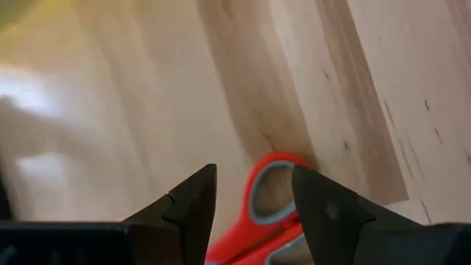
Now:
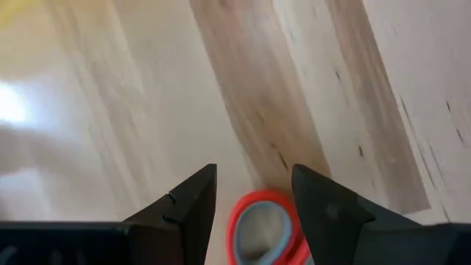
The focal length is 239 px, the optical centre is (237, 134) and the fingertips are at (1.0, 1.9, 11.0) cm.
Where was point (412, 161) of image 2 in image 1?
[394, 157]
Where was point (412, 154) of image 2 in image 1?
[394, 151]
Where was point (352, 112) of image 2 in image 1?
[340, 112]
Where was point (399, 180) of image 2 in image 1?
[380, 173]
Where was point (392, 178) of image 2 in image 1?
[374, 171]
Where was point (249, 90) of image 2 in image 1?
[249, 89]
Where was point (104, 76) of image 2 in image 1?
[121, 73]
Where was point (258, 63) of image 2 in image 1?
[256, 65]
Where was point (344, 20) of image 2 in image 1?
[333, 27]
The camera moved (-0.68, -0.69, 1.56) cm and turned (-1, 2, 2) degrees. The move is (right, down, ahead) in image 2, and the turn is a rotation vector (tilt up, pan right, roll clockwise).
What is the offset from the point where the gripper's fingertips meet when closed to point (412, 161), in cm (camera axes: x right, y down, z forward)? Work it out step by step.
In image 1: (394, 157)
Lens distortion: small
With the camera's turn undone = (394, 157) rotated by (1, -2, -2) degrees = (383, 147)
Parallax in x = 383 - 412 = -29 px
Pixels from centre = 383 - 237 = 146 px
Depth = (focal length * move right - pixels from centre * move ahead) / parallax = (239 * (-0.68) - 146 * 1.56) / (-29) = (-162.52 - 227.76) / (-29) = -390.28 / (-29) = 13.5 cm
Right of the camera = (x - centre x) * depth / focal length = (412 - 237) * 13.5 / 239 = 9.9 cm
Down from the camera = (y - centre y) * depth / focal length = (161 - 134) * 13.5 / 239 = 1.5 cm
From the fingertips = (right, down, depth) - fingertips = (9.9, 1.5, 13.5) - (1.0, 1.9, 11.0) = (8.9, -0.4, 2.5) cm
Would closing now pinch that exact spot? no
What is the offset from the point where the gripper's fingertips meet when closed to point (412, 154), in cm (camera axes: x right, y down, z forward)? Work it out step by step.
In image 1: (394, 151)
Lens distortion: small
With the camera's turn undone = (394, 151) rotated by (1, -2, -2) degrees = (383, 141)
Parallax in x = 383 - 412 = -29 px
Pixels from centre = 383 - 237 = 146 px
Depth = (focal length * move right - pixels from centre * move ahead) / parallax = (239 * (-0.68) - 146 * 1.56) / (-29) = (-162.52 - 227.76) / (-29) = -390.28 / (-29) = 13.5 cm
Right of the camera = (x - centre x) * depth / focal length = (412 - 237) * 13.5 / 239 = 9.9 cm
Down from the camera = (y - centre y) * depth / focal length = (154 - 134) * 13.5 / 239 = 1.1 cm
From the fingertips = (right, down, depth) - fingertips = (9.9, 1.1, 13.5) - (1.0, 1.9, 11.0) = (8.9, -0.8, 2.5) cm
Would closing now pinch that exact spot? no
